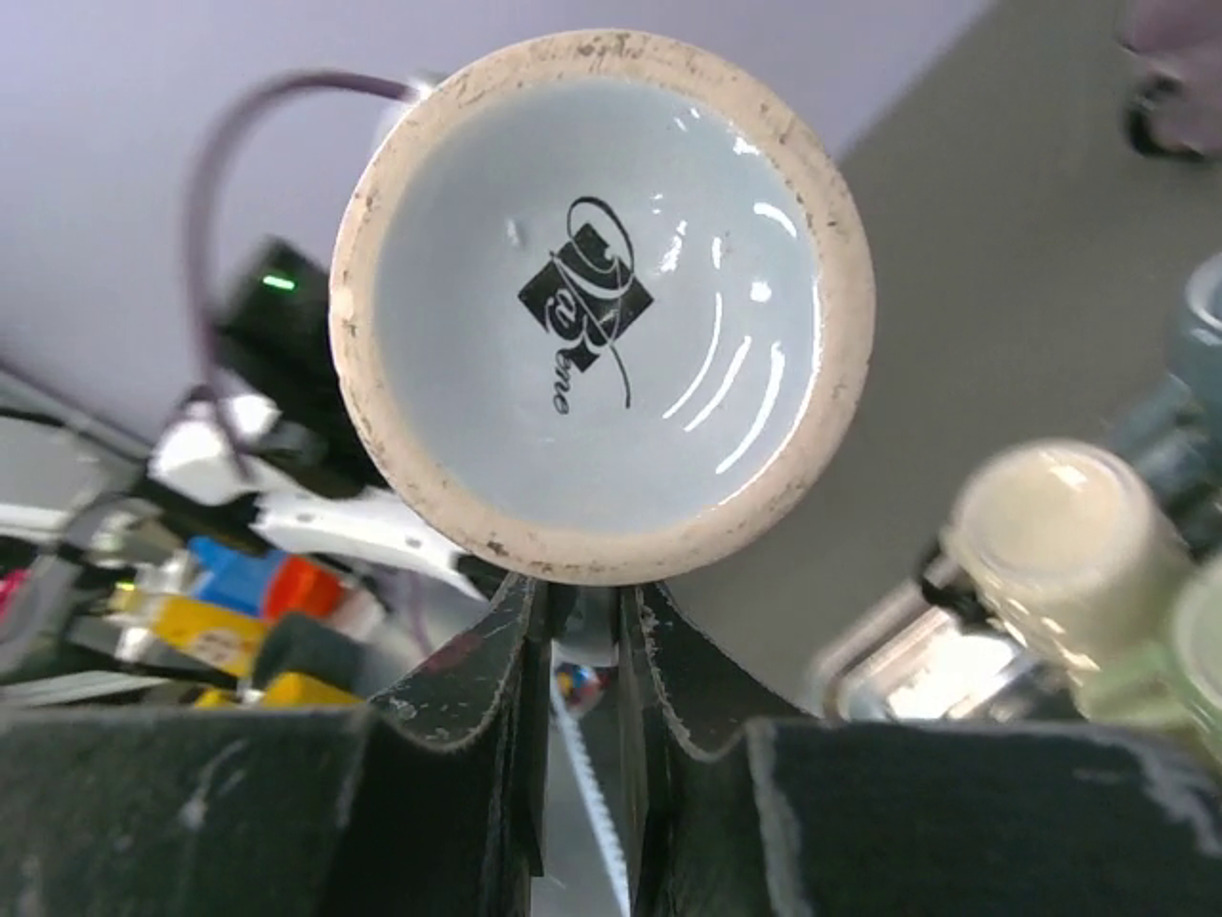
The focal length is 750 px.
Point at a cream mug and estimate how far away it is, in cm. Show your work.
Location: (604, 281)
Edges: (331, 307), (873, 307)
Apparent size = 873 - 331 = 542 px
Actual size ≈ 6.3 cm
Depth = focal length × actual size / apparent size = 750 × 6.3 / 542 = 8.7 cm
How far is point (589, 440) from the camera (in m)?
0.095
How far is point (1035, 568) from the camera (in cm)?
33.0
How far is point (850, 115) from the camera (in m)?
0.755
